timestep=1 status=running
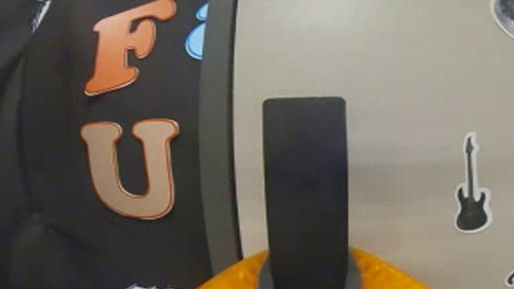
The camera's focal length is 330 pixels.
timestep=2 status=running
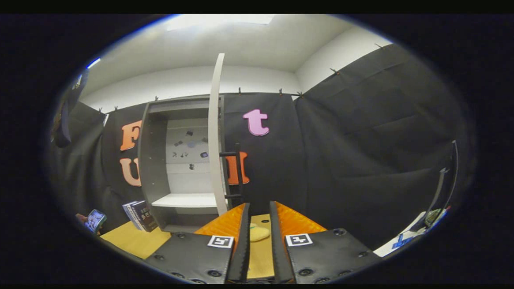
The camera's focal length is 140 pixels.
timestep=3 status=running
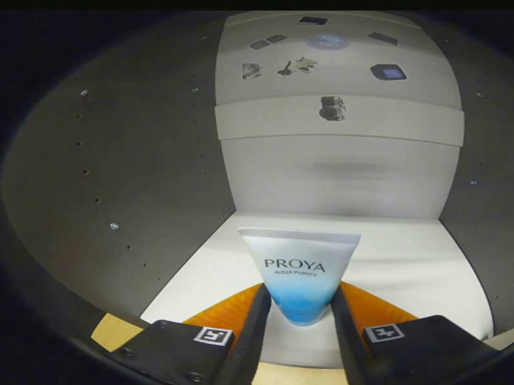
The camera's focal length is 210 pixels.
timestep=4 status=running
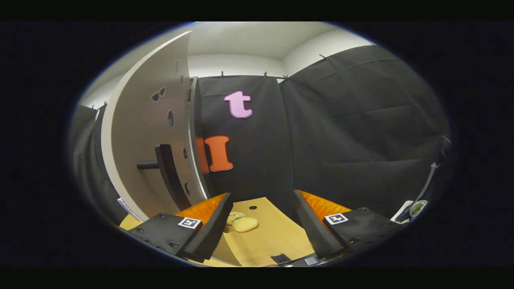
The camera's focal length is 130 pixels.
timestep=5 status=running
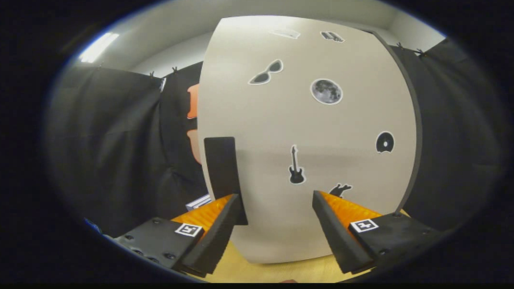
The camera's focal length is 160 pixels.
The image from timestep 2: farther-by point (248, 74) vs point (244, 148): 97.0 cm
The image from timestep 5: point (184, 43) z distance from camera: 152.8 cm
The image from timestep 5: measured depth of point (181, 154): 105.1 cm
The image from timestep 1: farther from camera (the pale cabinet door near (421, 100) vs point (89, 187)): point (89, 187)
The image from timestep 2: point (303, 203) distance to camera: 114.2 cm
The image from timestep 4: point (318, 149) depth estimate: 92.0 cm
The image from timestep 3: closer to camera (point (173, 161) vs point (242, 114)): point (173, 161)
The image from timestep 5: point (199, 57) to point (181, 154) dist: 127.9 cm
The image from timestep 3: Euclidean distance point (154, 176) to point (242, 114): 17.3 cm
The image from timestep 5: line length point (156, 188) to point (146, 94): 85.5 cm
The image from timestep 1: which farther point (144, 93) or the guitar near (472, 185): point (144, 93)
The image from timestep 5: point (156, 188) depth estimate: 96.6 cm
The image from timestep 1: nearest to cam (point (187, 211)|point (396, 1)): point (396, 1)
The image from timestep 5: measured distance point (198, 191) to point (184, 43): 207.1 cm
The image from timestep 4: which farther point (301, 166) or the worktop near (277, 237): point (301, 166)
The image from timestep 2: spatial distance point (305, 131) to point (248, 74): 158.0 cm
